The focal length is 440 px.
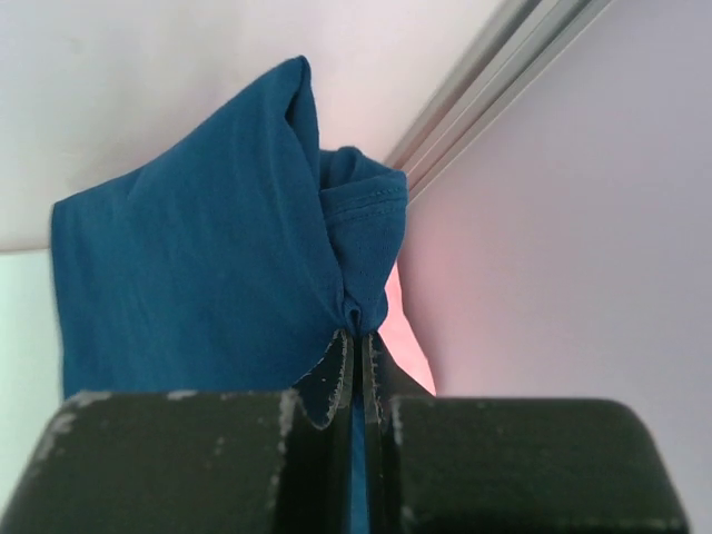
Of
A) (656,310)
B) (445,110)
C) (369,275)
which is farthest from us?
(445,110)

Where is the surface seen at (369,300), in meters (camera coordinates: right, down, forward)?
(0.002, 0.008, 0.145)

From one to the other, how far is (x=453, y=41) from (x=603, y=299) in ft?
0.537

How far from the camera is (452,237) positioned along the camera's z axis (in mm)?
335

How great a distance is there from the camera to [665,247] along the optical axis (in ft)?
0.638

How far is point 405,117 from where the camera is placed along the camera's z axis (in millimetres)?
318

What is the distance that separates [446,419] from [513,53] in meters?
0.251

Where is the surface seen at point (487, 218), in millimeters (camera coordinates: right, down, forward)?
(85, -39, 296)

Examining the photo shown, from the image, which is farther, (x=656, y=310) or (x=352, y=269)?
(x=656, y=310)

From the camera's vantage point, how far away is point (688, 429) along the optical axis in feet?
0.659

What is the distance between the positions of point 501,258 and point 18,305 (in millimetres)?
393

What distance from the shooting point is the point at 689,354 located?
194mm

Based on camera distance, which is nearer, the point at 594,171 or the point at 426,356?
the point at 594,171

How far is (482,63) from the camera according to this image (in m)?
0.251

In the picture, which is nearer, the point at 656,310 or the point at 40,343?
the point at 656,310

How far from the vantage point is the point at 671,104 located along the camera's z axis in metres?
0.182

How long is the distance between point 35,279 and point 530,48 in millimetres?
421

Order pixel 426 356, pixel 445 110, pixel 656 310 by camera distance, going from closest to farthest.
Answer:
pixel 656 310 → pixel 445 110 → pixel 426 356

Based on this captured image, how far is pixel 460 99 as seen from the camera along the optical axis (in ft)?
0.913

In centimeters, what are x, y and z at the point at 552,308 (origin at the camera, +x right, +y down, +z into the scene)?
(11.2, 1.9, 25.9)

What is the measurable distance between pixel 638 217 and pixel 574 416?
0.207 m

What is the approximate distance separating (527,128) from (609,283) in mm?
98

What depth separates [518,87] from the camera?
0.250m
